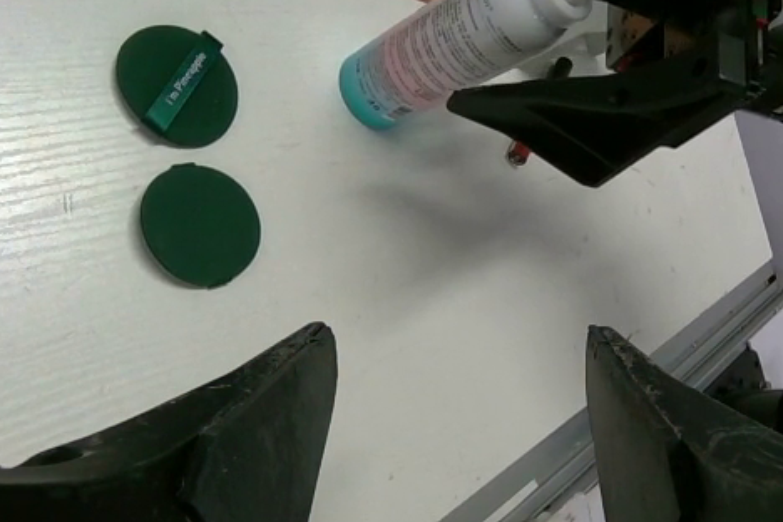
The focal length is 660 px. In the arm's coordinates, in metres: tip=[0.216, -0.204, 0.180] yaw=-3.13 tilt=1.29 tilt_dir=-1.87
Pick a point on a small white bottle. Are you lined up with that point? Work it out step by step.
Small white bottle: pixel (470, 22)
Where the gripper would land, going straight down: (167, 386)
Error right in the image ≈ 0.066 m
Error up in the image ≈ 0.152 m
Image right, in the arm's axes = (cos(yaw), sin(yaw)) = (cos(-3.13), sin(-3.13)) = (-1.000, -0.012)
Image up, in the arm's axes = (-sin(yaw), cos(yaw)) = (0.012, -1.000)
Move = error right × image right + error up × image up = 0.066 × (-1.000, -0.012) + 0.152 × (0.012, -1.000) = (-0.064, -0.153) m
New position = tip + move = (0.216, -0.204) + (-0.064, -0.153) = (0.152, -0.357) m
Length of the move = √((-0.064)² + (-0.153)²) = 0.166 m
Lined up (within 0.02 m)? 0.166 ≥ 0.02, so no
